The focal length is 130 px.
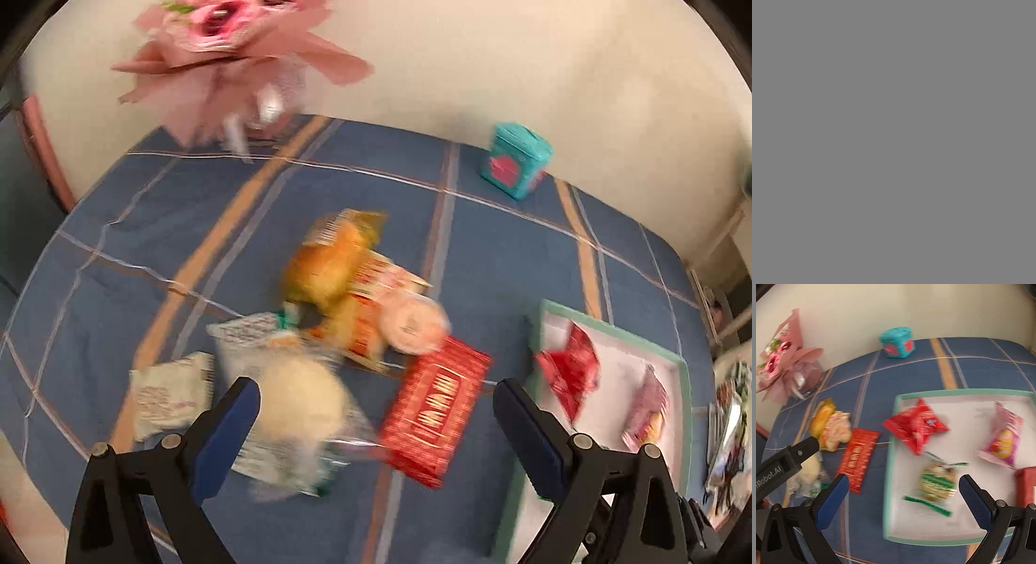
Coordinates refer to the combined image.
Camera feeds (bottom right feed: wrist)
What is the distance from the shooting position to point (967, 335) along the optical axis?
0.357 m

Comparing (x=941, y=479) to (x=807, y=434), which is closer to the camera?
(x=941, y=479)

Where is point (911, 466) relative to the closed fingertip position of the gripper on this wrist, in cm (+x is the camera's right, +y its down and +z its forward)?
(1.6, 1.6, 6.4)

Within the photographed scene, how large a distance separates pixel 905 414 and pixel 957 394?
0.109m

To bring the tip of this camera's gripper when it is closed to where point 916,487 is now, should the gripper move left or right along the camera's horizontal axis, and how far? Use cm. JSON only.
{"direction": "right", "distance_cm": 2.1}

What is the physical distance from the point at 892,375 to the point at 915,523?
1.036 ft

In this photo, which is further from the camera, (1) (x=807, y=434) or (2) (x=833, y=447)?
(1) (x=807, y=434)

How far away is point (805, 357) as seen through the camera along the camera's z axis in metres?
0.300

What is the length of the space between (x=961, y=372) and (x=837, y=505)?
325mm

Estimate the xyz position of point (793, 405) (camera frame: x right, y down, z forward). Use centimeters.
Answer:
(-48.5, -9.9, 48.3)

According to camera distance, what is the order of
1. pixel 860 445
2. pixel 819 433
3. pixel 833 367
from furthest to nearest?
1. pixel 833 367
2. pixel 819 433
3. pixel 860 445

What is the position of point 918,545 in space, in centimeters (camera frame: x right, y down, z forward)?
(2.9, 16.5, 12.1)

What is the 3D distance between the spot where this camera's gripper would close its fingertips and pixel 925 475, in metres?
0.047

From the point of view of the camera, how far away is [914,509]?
15.4cm

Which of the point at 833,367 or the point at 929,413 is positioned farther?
the point at 833,367

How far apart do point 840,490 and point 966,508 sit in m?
0.158

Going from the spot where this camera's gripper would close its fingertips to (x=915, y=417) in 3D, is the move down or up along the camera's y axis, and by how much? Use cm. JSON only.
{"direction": "up", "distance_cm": 5.7}

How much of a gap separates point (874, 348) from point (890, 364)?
0.552 ft

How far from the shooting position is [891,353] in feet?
1.199

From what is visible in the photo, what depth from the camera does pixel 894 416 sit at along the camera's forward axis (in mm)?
190

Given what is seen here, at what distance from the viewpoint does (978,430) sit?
0.607ft

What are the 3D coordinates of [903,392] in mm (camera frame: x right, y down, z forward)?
(14, -67, 278)

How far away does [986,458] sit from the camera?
0.141 metres

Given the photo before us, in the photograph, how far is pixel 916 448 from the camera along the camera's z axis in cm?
17.2

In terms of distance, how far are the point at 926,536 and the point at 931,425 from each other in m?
0.157

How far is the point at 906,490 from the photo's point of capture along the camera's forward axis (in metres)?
0.172

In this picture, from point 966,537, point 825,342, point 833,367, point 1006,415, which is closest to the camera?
point 966,537
